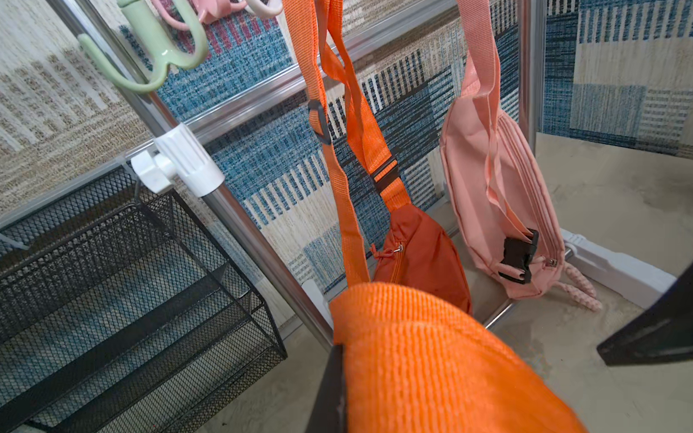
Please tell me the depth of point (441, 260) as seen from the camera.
44.1 centimetres

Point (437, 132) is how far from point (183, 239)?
53.1 centimetres

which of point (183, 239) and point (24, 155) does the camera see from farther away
point (183, 239)

